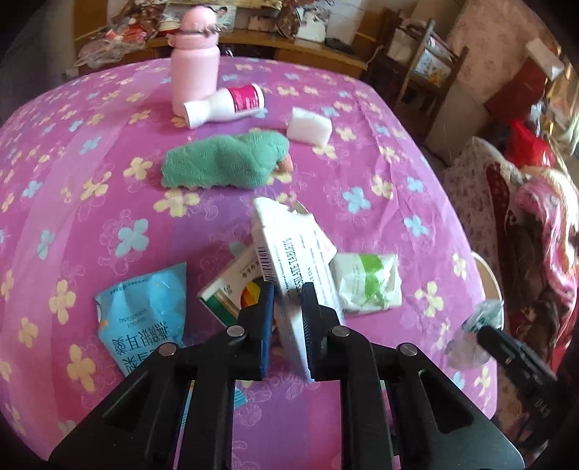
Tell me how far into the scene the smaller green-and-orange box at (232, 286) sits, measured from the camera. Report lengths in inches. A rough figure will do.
I'd say 5 in.
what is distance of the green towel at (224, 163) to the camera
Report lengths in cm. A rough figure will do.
That's 19 cm.
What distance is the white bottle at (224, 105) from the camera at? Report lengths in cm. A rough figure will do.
25 cm or so.
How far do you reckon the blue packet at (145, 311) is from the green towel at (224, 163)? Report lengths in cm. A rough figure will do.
Straight line: 14 cm.
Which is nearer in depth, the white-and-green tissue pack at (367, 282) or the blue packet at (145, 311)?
The blue packet is closest.
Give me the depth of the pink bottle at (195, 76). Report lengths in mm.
Maybe 219 mm.
